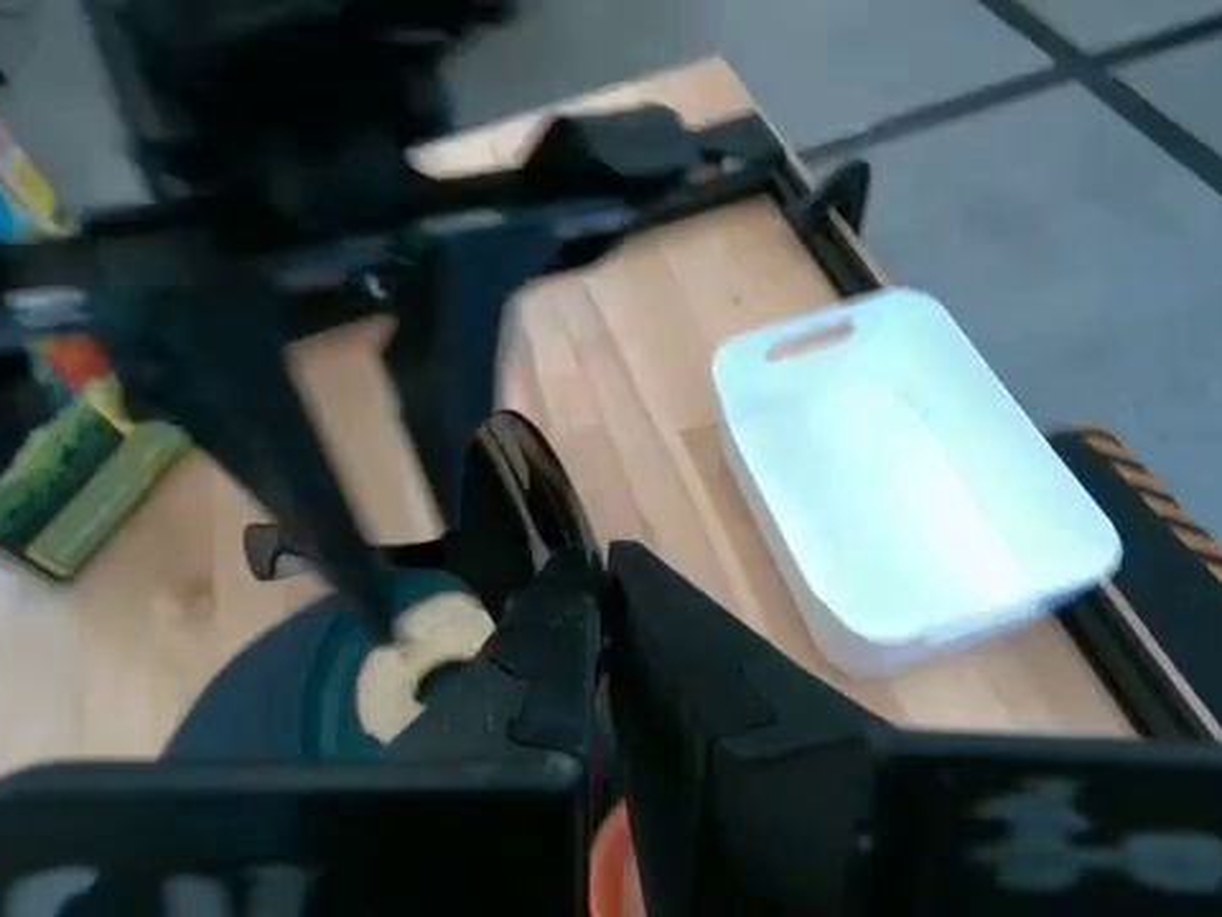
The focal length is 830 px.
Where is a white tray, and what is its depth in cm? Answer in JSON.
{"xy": [940, 533], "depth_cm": 48.0}
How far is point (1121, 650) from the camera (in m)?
0.422
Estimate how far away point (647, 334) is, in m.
0.609
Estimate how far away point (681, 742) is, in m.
0.070
